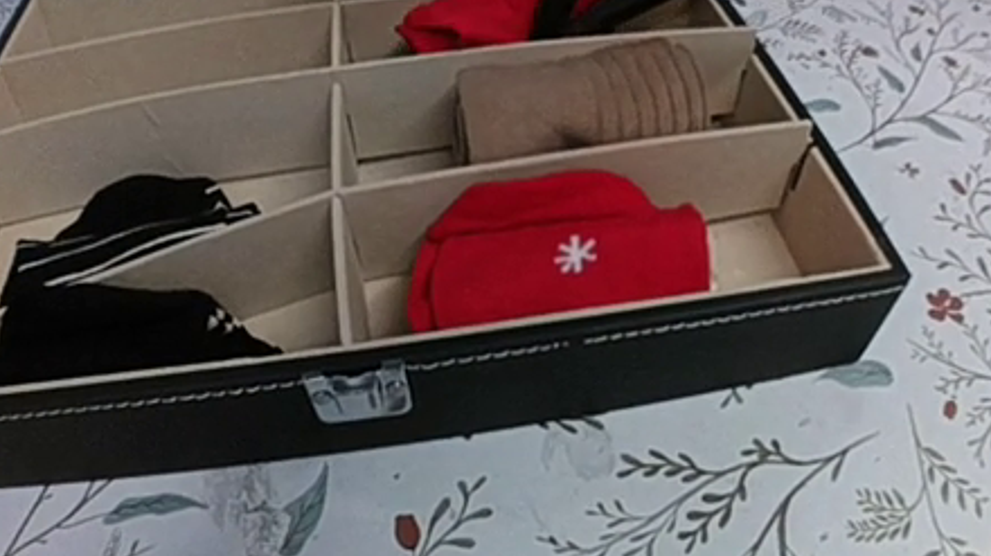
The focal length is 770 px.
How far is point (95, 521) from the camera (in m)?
0.20
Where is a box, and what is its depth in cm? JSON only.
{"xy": [199, 34], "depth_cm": 28.9}
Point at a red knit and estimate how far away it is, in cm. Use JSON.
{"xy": [575, 241], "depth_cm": 22.2}
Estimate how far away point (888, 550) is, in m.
0.22
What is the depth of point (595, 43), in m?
0.27
